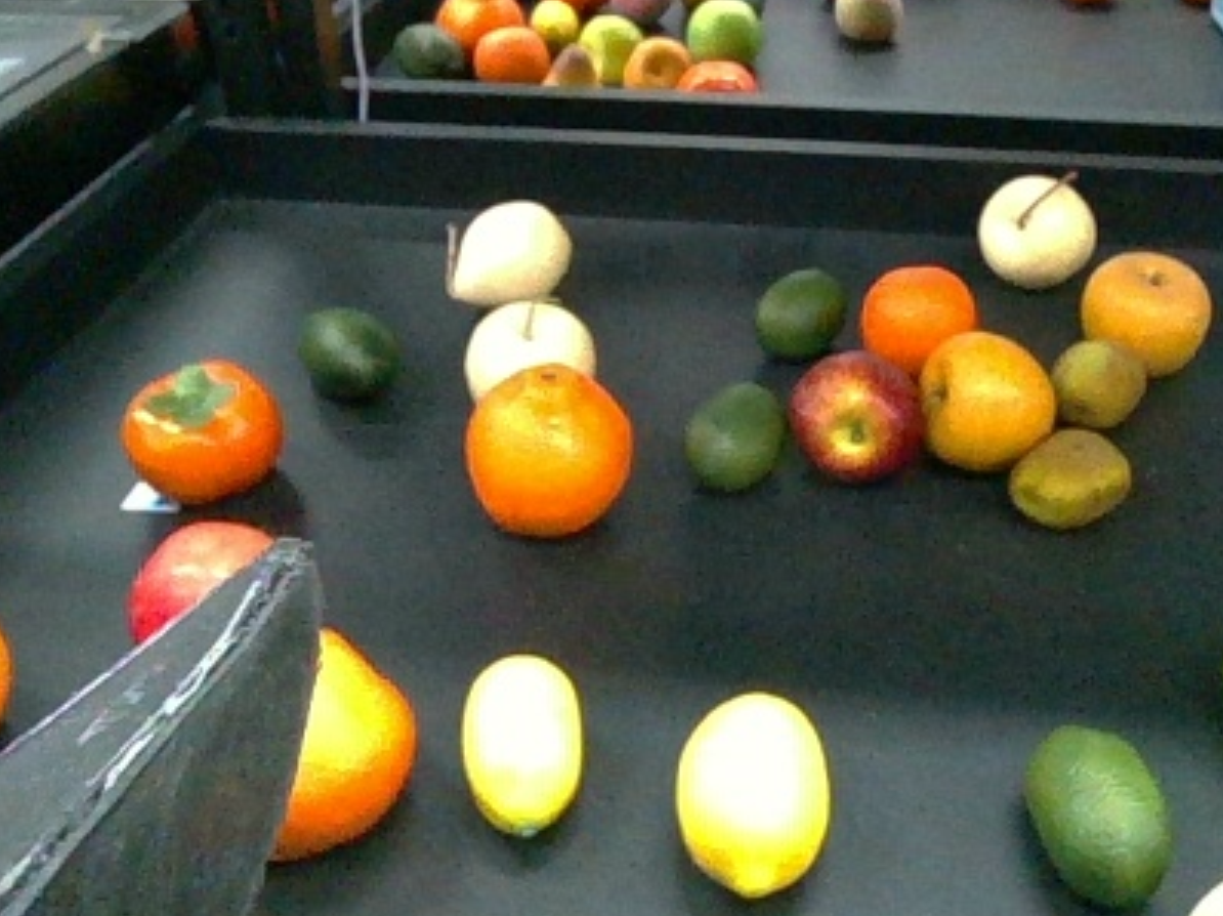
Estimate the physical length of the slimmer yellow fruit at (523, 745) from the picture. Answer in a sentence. It comes to about 8.0 centimetres.
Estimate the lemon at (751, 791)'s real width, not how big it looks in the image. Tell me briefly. Around 6.8 centimetres across.
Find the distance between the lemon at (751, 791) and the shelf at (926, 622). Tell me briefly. Close to 18.6 centimetres.
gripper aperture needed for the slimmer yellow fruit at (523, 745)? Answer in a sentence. My estimate is 5.5 centimetres.
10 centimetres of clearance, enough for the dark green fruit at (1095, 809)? Yes.
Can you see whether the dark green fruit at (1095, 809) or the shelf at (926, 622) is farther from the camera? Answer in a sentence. The shelf, it's more distant.
